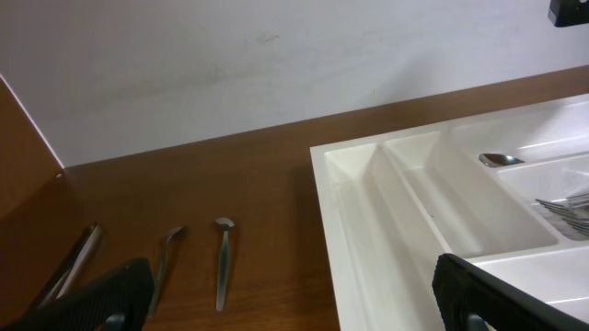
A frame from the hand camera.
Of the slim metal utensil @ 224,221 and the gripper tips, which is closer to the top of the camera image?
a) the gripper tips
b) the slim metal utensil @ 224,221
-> b
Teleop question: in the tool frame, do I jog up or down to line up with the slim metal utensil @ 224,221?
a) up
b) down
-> b
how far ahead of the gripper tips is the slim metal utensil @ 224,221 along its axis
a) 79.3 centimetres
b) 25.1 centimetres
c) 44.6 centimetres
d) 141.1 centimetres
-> b
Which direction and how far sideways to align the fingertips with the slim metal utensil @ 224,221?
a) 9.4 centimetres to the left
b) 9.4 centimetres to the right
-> a
